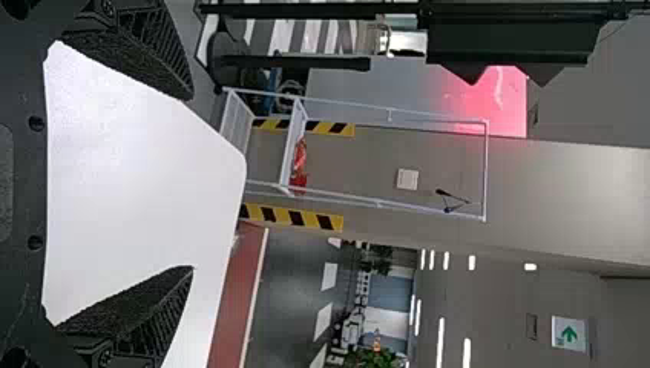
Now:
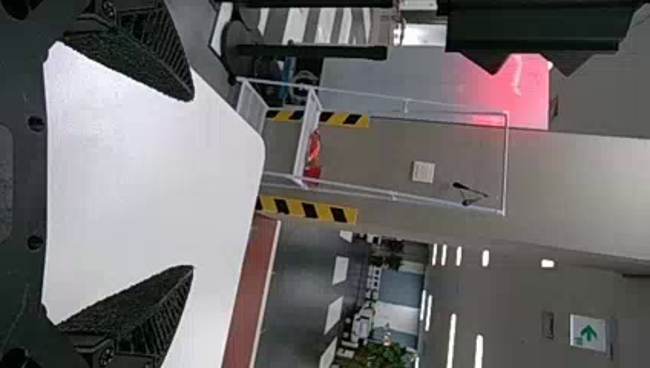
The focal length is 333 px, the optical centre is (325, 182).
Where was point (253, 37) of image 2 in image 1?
[240, 48]
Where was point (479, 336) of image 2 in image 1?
[466, 340]
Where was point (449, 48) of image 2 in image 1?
[430, 60]
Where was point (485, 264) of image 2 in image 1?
[471, 268]
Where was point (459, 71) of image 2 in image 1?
[440, 81]
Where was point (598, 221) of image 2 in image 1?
[574, 225]
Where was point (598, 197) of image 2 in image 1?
[574, 202]
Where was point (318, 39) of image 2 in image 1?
[304, 48]
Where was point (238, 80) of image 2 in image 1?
[224, 90]
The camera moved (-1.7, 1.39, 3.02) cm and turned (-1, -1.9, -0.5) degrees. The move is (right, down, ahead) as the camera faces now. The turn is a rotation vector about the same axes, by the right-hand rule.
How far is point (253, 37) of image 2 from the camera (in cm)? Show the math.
Match in image 1: (240, 48)
Lens distortion: small
With the camera's turn undone = (240, 48) rotated by (1, 1.9, 0.5) degrees = (252, 42)
Parallax in y = 42 - 37 = 5 px, too small to triangulate
Depth ≈ 210.2 cm
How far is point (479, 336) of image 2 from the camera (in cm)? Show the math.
Match in image 1: (466, 340)
Lens distortion: small
With the camera's turn undone = (466, 340) rotated by (1, 1.9, 0.5) degrees = (477, 336)
Parallax in x = 477 - 479 = -2 px, too small to triangulate
Depth ≈ 577.2 cm
